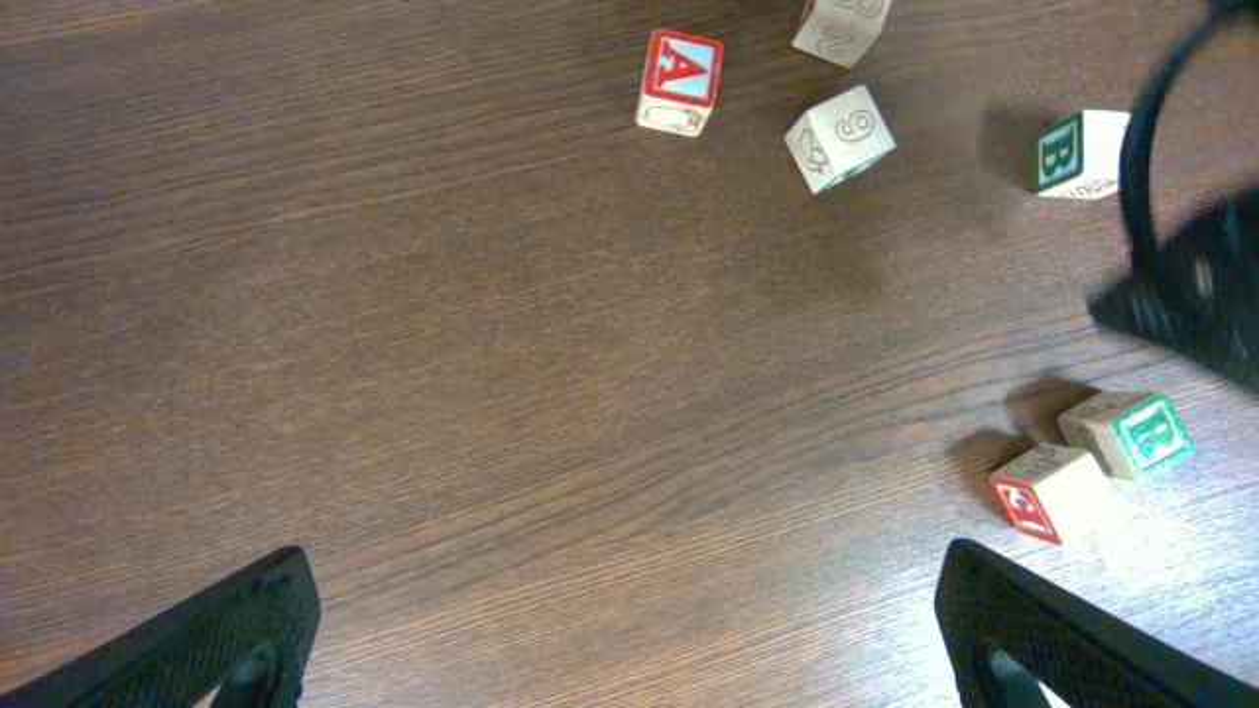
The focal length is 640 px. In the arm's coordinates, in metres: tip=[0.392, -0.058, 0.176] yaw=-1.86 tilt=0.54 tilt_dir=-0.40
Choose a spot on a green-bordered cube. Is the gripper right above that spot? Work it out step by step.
Green-bordered cube: pixel (1126, 425)
Spot straight below the gripper: (599, 467)
Offset right in the picture ≈ 0.222 m
Offset up in the picture ≈ 0.021 m
Picture right, in the arm's axes = (cos(yaw), sin(yaw)) = (cos(-1.86), sin(-1.86)) = (-0.285, -0.958)
Picture up, in the arm's axes = (-sin(yaw), cos(yaw)) = (0.958, -0.285)
Move = offset right · picture right + offset up · picture up = 0.222 · (-0.285, -0.958) + 0.021 · (0.958, -0.285) = (-0.043, -0.219) m
Target = tip + move = (0.392, -0.058) + (-0.043, -0.219) = (0.349, -0.277) m
Length of the move = √((-0.043)² + (-0.219)²) = 0.223 m
Lined up (within 0.02 m)? 0.223 ≥ 0.02, so no
